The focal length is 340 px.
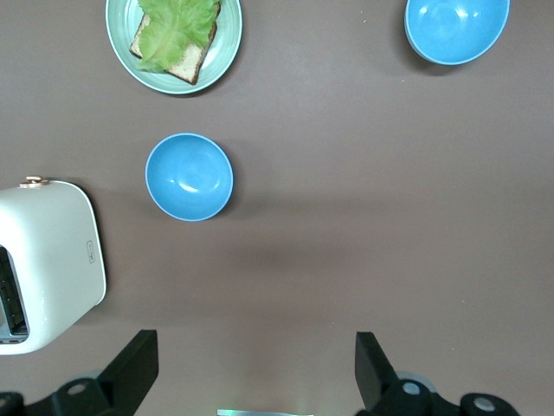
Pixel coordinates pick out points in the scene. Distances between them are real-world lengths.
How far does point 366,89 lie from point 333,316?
394mm

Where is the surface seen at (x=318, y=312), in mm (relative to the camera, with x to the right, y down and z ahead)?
(72, 184, 612)

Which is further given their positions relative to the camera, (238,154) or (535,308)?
(535,308)

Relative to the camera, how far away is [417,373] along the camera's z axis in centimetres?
63.5

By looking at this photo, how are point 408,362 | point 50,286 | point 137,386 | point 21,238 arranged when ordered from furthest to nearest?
point 408,362
point 50,286
point 21,238
point 137,386

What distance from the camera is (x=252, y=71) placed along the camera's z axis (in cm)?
52.0

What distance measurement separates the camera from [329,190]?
1.834ft

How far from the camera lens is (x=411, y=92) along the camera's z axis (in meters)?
0.52

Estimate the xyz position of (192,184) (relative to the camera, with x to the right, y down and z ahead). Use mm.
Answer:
(-145, -46, 560)

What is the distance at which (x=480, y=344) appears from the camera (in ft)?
2.02

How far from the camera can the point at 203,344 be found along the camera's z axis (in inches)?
25.07

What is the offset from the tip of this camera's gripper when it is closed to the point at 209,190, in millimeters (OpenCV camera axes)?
(-107, -98, 394)

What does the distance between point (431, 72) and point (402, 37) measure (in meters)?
0.07

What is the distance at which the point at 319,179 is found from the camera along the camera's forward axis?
0.56 metres

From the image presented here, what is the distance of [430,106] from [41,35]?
616 millimetres

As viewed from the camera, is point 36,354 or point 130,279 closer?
point 130,279

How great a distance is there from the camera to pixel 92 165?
22.19 inches

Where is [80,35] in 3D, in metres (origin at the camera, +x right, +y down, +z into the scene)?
(-0.308, -0.274, 0.516)

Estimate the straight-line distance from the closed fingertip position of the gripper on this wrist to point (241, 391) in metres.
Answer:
0.58

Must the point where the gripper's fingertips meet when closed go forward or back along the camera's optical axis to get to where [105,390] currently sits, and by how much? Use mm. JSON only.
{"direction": "back", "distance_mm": 55}

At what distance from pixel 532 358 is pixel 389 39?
623 millimetres

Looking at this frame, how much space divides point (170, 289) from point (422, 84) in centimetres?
54.9

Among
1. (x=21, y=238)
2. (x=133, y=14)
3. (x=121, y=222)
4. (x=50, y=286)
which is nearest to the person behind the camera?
(x=21, y=238)

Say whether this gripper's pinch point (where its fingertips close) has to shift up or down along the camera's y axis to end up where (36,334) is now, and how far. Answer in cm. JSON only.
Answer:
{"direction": "down", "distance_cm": 10.9}

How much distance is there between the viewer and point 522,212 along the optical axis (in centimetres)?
55.6

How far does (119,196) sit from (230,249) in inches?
8.35
